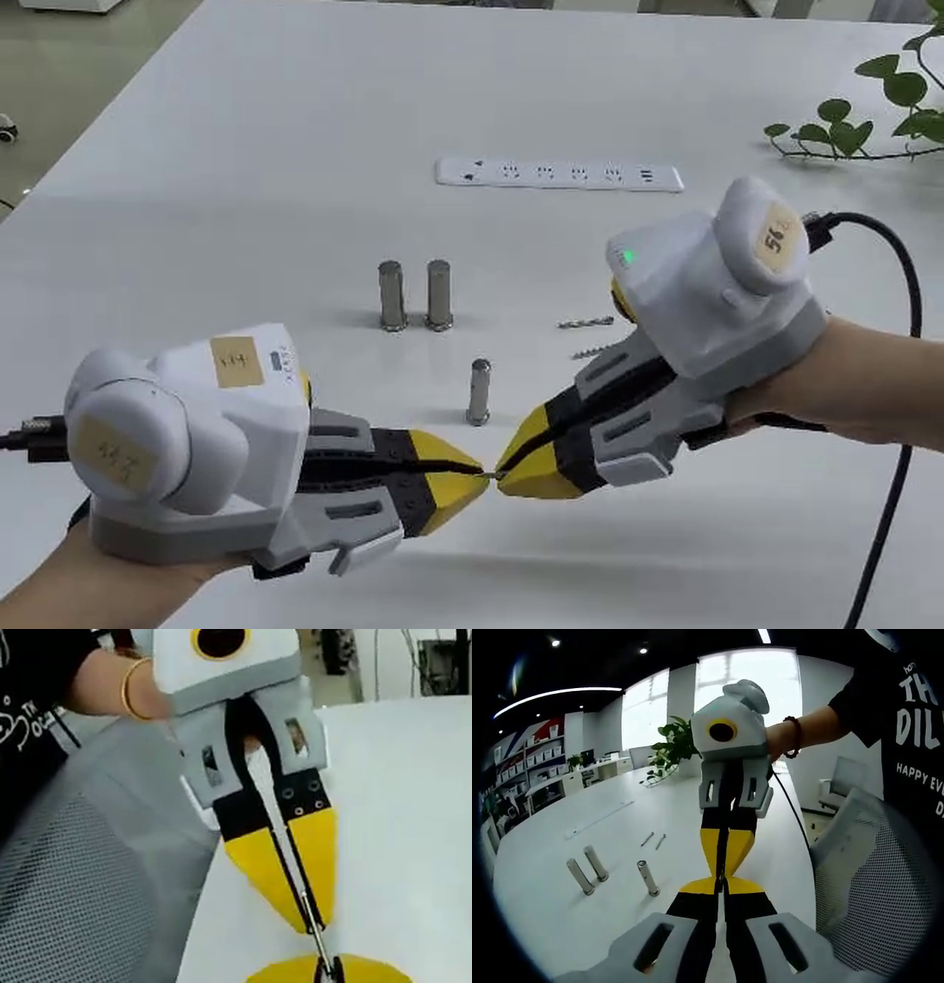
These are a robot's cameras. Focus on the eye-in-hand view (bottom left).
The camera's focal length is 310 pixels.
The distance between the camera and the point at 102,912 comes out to twenty-five centimetres.
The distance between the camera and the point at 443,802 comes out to twenty-five centimetres.
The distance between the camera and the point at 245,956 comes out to twenty-one centimetres.
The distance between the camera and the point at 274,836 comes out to twelve centimetres.
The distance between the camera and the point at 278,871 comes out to twelve centimetres.
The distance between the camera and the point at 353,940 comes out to nineteen centimetres.
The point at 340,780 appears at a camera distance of thirty-four centimetres.
